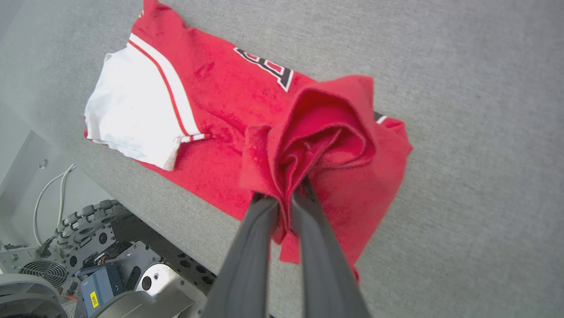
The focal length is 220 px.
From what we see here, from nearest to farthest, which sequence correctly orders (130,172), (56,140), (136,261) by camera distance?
(130,172), (56,140), (136,261)

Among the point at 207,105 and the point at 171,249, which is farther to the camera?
the point at 171,249

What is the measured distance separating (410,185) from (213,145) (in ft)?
0.573

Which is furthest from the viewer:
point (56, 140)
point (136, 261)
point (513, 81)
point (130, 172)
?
point (136, 261)

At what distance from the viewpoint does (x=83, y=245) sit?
46.8 centimetres

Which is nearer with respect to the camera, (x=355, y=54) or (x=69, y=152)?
(x=355, y=54)

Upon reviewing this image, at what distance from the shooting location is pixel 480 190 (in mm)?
153

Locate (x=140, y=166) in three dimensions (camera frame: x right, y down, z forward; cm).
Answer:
(-15.6, 1.2, 23.8)

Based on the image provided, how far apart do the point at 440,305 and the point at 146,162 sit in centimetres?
29.0

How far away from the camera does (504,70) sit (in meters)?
0.164

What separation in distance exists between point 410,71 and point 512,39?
89 mm

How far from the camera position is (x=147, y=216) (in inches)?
9.20

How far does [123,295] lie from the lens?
34.0cm

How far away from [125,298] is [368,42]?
486mm

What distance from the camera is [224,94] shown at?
20.6 centimetres

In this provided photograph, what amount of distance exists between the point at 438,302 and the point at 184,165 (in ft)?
0.796

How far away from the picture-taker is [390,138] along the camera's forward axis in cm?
15.6

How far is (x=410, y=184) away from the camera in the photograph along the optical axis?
0.540 ft

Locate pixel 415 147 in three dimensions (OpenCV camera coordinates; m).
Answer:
(0.106, -0.007, 0.168)

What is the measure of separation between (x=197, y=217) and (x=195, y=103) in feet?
0.369

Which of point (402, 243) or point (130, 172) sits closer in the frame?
point (402, 243)

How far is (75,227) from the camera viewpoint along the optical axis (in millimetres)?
448

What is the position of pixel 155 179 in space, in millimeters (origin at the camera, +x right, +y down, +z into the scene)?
(-135, 25, 232)
